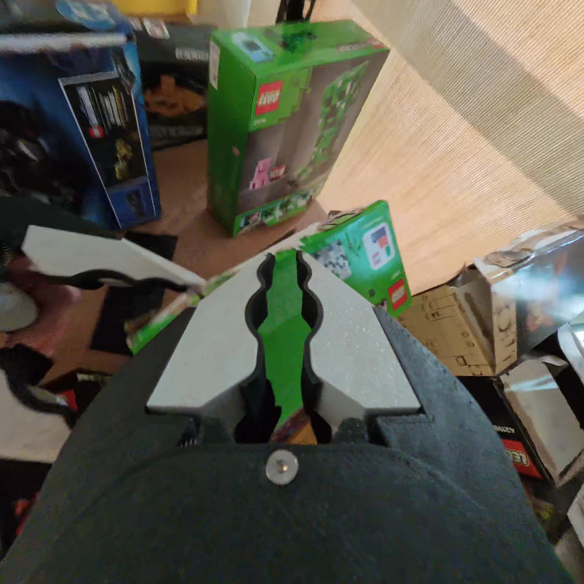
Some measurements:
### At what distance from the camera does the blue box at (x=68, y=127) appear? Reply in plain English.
It's roughly 22.9 cm from the lens.

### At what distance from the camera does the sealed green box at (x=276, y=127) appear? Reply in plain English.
It's roughly 30.4 cm from the lens.

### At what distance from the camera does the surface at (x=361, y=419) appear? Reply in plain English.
It's roughly 6.5 cm from the lens.

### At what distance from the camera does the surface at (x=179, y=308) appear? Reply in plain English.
It's roughly 15.0 cm from the lens.

